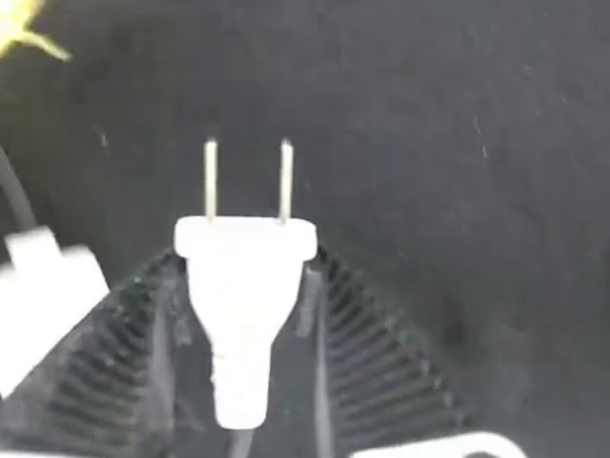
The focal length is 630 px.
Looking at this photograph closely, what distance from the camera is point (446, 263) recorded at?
18.8cm

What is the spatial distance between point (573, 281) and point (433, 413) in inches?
4.91

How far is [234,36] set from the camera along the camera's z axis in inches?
6.44

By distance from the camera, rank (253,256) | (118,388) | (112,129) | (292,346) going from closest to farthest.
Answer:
1. (118,388)
2. (253,256)
3. (112,129)
4. (292,346)

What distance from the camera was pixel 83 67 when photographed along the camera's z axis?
160 mm

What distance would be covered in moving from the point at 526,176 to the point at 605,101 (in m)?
0.031

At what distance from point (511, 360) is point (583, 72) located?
0.088m

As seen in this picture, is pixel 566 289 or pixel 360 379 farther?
pixel 566 289

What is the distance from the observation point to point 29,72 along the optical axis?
0.158 metres

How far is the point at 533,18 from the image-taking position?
17.4 centimetres

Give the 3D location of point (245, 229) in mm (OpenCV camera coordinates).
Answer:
(-11, 0, 117)

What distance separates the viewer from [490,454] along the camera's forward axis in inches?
3.13

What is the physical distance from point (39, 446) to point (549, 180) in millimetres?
155

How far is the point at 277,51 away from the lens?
0.166m

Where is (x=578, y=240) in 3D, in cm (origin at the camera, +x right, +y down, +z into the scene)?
(8.2, 0.3, 19.3)

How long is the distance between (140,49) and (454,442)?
12.5cm

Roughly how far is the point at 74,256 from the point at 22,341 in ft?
0.080

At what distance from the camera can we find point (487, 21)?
173 mm

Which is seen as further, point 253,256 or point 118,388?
point 253,256

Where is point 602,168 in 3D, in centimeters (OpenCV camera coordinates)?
(8.7, -1.8, 18.8)

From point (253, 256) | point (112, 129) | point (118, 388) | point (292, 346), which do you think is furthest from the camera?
point (292, 346)

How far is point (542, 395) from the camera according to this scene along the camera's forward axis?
0.664ft

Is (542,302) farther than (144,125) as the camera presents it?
Yes
